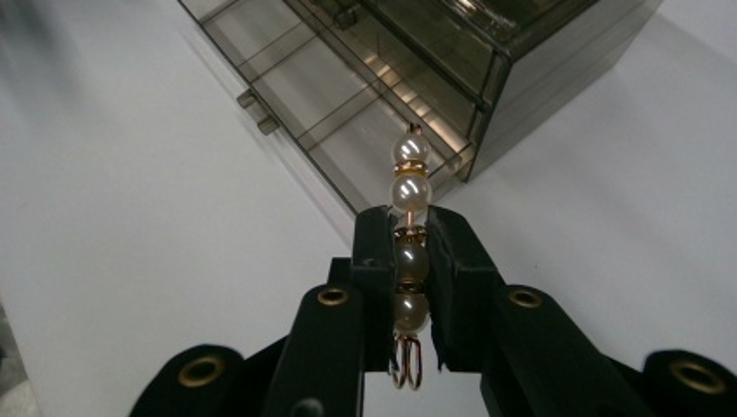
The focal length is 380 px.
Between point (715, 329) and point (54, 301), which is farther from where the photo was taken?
point (54, 301)

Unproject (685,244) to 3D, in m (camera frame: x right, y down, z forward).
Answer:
(0.170, 0.019, 0.200)

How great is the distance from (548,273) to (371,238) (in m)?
0.158

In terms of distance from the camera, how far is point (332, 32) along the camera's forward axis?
0.835 feet

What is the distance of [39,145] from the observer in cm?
26.6

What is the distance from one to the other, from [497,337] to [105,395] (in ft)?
0.750

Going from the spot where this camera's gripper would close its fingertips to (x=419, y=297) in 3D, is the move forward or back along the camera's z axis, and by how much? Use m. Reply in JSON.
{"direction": "back", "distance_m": 0.025}

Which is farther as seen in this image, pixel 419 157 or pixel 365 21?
pixel 365 21

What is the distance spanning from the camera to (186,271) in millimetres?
222

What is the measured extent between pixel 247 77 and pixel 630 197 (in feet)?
0.837

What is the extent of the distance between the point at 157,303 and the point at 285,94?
6.06 inches

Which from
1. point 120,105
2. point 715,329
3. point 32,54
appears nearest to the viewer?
point 715,329

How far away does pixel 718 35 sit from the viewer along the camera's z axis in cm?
24.3

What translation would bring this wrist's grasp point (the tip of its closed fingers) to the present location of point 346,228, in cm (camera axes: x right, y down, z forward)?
(-2.1, 0.5, 10.9)

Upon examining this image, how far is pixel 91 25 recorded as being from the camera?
30.3 centimetres

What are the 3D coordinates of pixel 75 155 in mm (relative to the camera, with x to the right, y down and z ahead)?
(-202, -37, 260)

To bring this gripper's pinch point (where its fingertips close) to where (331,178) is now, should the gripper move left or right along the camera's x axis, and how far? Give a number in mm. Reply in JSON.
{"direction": "left", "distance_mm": 31}

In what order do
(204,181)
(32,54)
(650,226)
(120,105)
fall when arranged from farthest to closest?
(32,54), (120,105), (204,181), (650,226)

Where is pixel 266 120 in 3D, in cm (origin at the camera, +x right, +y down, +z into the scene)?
(-6.2, -5.4, 23.1)

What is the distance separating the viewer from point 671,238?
20.2 centimetres

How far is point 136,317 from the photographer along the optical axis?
21.6cm

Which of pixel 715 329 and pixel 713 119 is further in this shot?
pixel 713 119

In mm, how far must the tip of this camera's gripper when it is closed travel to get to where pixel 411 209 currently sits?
25

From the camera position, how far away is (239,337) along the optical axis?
0.675ft

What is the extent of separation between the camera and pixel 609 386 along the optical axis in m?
0.048

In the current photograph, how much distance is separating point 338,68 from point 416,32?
0.100 m

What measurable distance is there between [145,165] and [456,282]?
0.248 meters
